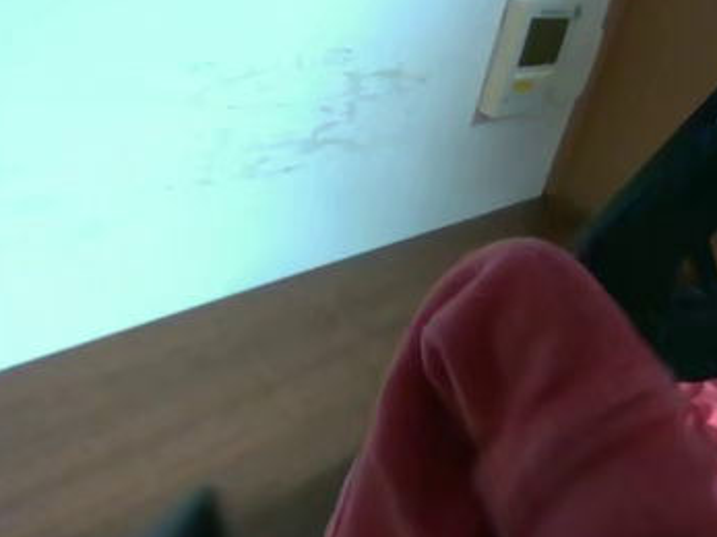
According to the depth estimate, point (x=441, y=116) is 661 mm from the camera.
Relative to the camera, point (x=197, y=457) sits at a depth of 437 mm.
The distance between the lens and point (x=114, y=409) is 460 mm.
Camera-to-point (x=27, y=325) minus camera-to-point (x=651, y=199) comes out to 400 mm.
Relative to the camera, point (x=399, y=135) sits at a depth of 631 mm.
